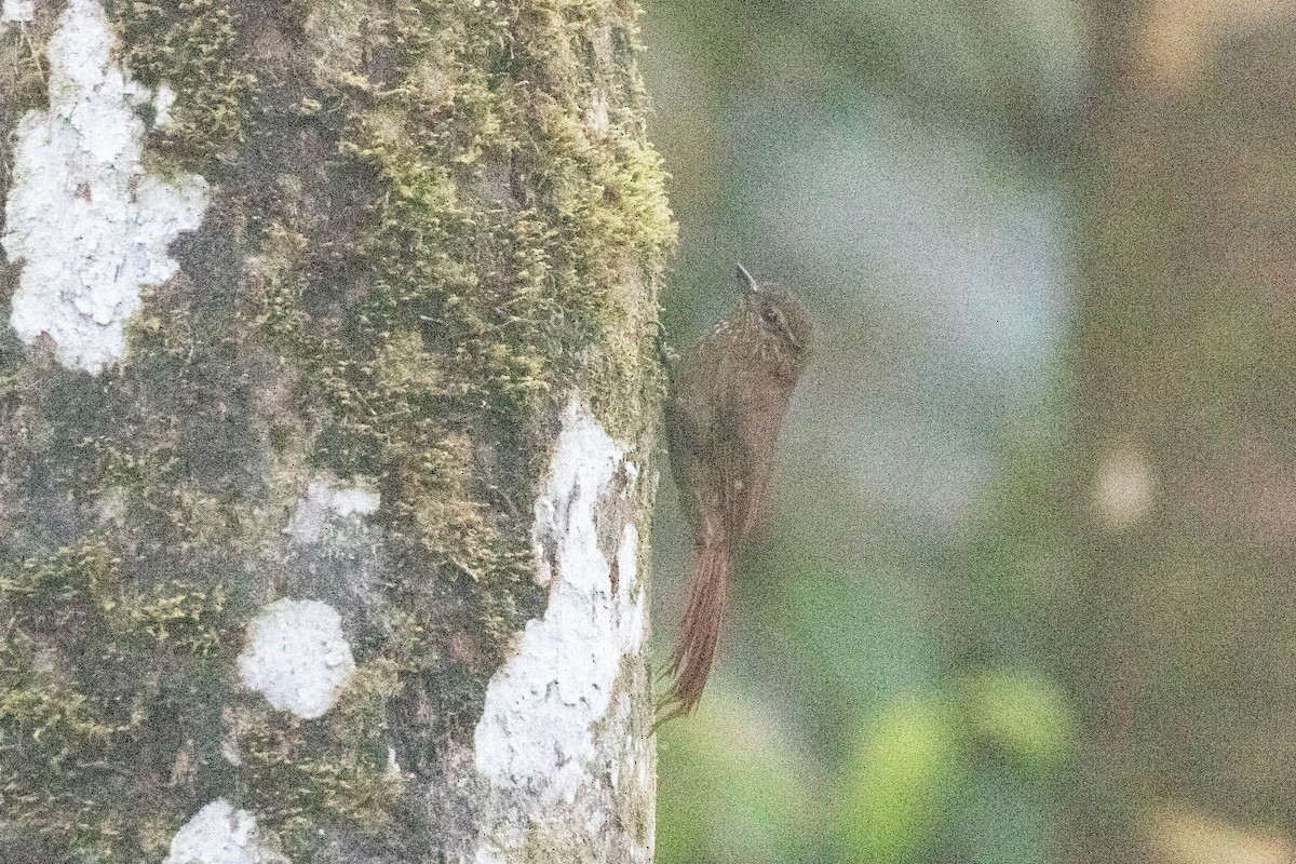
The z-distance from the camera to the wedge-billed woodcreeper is 19.7 inches.
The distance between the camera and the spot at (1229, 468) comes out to 25.1 inches.
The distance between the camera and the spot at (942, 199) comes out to 26.5 inches.
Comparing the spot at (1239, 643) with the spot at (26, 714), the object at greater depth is the spot at (1239, 643).
